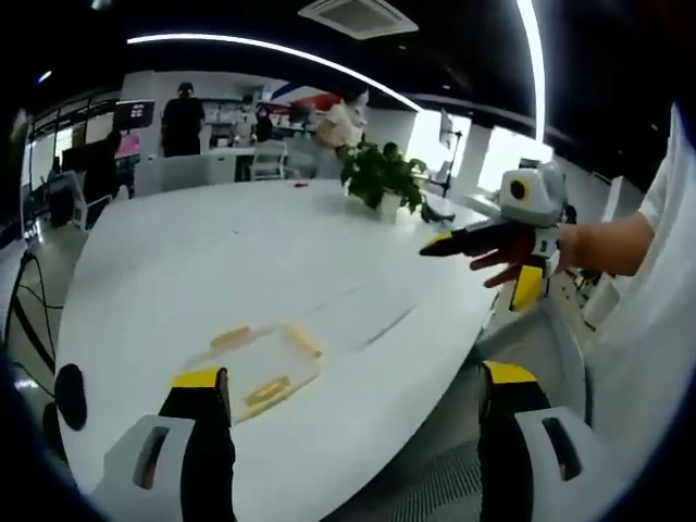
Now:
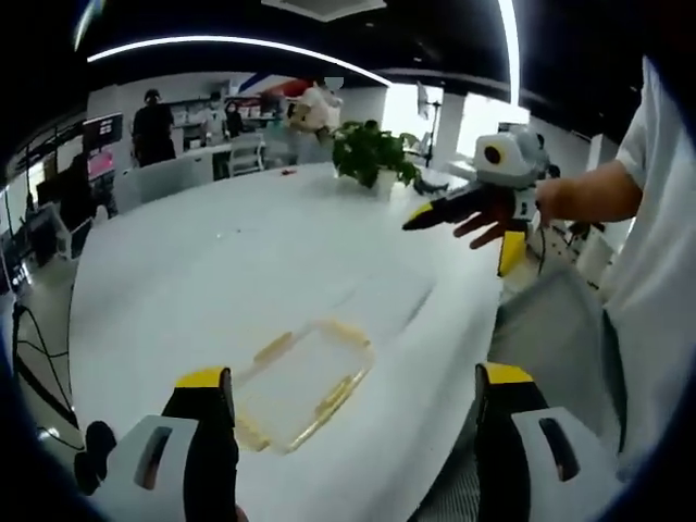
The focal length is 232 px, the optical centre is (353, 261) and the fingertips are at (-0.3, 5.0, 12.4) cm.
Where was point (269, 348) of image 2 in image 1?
[225, 336]
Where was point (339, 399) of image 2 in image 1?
[274, 398]
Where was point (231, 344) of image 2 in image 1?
[200, 329]
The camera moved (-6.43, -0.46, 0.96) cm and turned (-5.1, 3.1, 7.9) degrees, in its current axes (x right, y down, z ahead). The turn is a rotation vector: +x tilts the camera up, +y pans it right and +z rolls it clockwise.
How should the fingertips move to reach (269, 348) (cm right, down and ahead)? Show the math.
In image 1: (225, 336)
Lens distortion: too large to triangulate
Estimated depth ≈ 24.3 cm
Right of the camera ≈ -9.8 cm
Down from the camera ≈ 10.1 cm
From the fingertips = (right, down, depth) − fingertips = (-9.8, 10.1, 24.3) − (-0.3, 5.0, 12.4) = (-9.5, 5.1, 11.9) cm
Is that point where the fingertips would close? no
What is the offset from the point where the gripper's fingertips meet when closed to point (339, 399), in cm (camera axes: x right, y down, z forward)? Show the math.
In image 1: (274, 398)
Lens distortion: too large to triangulate
Estimated depth ≈ 21.9 cm
Right of the camera ≈ -1.5 cm
Down from the camera ≈ 15.0 cm
From the fingertips = (right, down, depth) − fingertips = (-1.5, 15.0, 21.9) − (-0.3, 5.0, 12.4) = (-1.2, 10.0, 9.5) cm
Is that point where the fingertips would close? no
